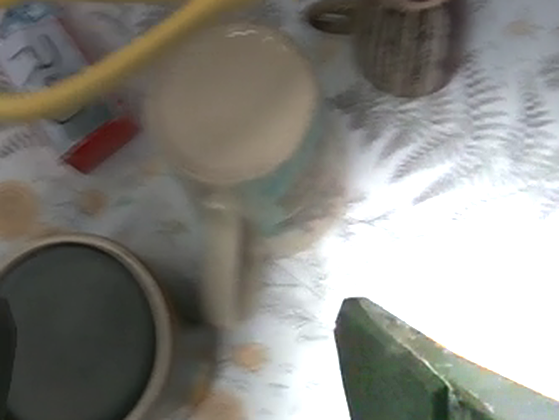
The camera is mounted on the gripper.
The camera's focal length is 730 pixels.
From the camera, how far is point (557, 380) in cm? 40.1 cm
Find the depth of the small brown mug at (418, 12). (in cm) 36.6 cm
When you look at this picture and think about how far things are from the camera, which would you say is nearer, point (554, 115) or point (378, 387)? point (378, 387)
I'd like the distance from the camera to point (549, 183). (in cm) 42.4 cm
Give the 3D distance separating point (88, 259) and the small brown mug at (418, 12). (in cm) 19.9 cm
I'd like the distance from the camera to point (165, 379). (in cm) 31.6 cm
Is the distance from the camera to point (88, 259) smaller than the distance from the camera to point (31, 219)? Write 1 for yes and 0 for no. 1
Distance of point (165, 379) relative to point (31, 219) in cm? 19.1 cm
